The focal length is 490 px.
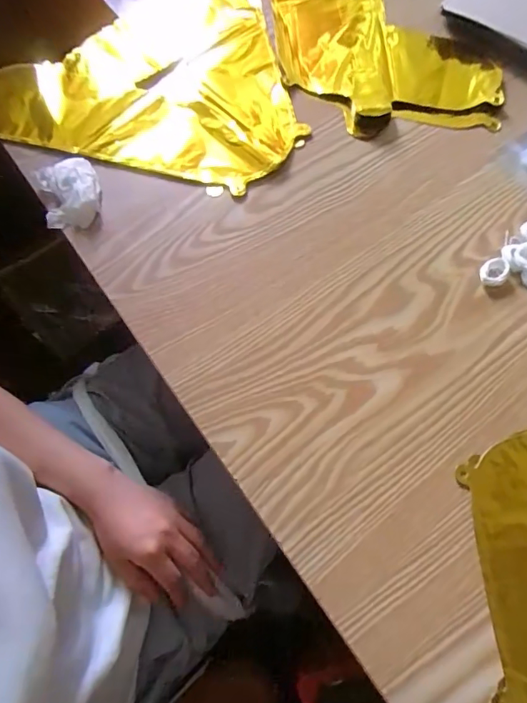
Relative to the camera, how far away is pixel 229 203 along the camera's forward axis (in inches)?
20.00

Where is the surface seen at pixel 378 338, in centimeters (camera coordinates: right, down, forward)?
(10.5, -1.2, 44.4)

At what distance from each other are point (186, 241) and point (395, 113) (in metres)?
0.280

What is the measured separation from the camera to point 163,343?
44.3cm

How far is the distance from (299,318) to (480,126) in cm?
31.5

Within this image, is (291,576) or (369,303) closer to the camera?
(369,303)

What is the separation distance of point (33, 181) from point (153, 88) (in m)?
0.182

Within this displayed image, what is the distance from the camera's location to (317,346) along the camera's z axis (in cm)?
44.3

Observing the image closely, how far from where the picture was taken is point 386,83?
0.571 metres

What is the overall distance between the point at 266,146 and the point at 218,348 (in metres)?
0.241

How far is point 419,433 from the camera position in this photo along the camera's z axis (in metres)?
0.410

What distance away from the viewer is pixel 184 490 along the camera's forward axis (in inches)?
22.42

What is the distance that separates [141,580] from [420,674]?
0.247 m

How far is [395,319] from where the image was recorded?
0.451 meters

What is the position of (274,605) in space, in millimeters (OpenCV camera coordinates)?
(15, 345, 664)

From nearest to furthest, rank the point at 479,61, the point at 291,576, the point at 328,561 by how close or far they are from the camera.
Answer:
the point at 328,561 → the point at 479,61 → the point at 291,576

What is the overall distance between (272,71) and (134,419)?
0.442 m

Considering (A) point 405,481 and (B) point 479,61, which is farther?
(B) point 479,61

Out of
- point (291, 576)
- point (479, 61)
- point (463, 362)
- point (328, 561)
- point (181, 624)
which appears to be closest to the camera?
point (328, 561)

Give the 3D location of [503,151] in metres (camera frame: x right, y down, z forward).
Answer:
(0.258, -0.215, 0.526)

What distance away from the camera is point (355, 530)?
0.380 m

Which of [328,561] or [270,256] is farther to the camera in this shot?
[270,256]

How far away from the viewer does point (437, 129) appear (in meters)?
0.548
